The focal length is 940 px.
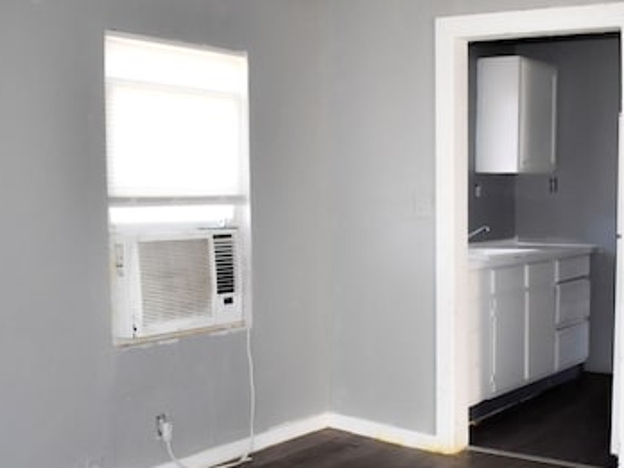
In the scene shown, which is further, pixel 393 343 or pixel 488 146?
pixel 488 146

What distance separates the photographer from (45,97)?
3584 millimetres

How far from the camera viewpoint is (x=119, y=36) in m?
3.86

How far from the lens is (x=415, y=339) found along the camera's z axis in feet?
15.2

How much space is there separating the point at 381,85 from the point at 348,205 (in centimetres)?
63

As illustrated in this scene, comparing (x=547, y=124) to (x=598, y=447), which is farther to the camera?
(x=547, y=124)

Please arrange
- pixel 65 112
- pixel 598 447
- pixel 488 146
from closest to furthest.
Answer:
pixel 65 112 → pixel 598 447 → pixel 488 146

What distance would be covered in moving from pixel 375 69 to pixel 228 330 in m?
1.50

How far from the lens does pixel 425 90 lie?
4545mm

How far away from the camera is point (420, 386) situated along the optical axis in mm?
4614

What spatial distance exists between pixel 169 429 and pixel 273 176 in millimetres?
1320

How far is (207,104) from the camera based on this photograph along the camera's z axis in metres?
4.31

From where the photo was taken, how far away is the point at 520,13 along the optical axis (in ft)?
13.9

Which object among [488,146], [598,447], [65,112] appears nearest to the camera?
[65,112]

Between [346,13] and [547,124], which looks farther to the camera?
[547,124]

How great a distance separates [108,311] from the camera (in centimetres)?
382

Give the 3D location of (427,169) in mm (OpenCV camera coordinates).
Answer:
(562, -313, 4548)

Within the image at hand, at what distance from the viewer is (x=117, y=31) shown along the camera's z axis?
12.6ft

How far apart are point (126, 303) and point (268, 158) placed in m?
1.10

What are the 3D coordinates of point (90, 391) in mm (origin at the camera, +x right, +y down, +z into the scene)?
(-874, 626, 3755)

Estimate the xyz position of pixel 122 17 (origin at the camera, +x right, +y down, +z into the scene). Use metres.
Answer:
(-0.75, -0.87, 3.87)

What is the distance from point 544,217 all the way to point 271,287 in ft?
8.42

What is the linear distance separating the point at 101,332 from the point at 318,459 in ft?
4.09
